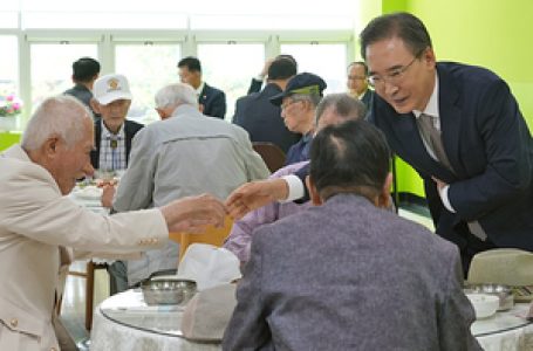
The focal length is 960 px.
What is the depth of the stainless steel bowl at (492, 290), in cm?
261.5
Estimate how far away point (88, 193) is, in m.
5.15
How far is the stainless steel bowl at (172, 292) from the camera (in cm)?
266.4
